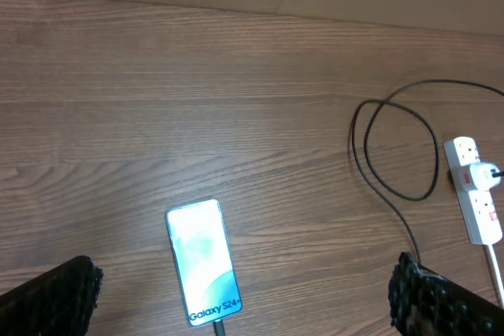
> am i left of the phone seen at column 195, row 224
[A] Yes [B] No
[B] No
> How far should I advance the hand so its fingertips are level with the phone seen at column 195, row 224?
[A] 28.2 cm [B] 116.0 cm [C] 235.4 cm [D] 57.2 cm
[A] 28.2 cm
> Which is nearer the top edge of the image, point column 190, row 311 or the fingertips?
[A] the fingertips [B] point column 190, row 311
[A] the fingertips
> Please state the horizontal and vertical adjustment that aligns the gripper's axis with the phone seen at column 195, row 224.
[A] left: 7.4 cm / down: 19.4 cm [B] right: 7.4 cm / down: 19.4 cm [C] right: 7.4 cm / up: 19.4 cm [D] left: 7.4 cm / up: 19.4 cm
[A] left: 7.4 cm / down: 19.4 cm
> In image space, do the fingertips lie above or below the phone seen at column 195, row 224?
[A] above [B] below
[B] below
